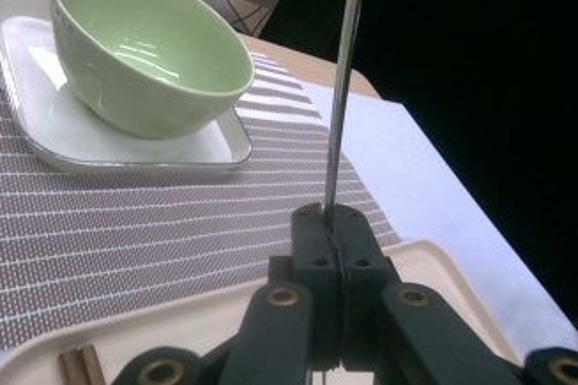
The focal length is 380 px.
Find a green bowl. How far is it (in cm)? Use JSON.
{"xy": [156, 60], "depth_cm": 28.4}
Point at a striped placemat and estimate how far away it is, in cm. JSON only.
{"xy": [52, 249], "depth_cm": 18.3}
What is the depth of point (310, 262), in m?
0.08
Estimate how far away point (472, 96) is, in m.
1.23
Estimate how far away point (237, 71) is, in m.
0.27
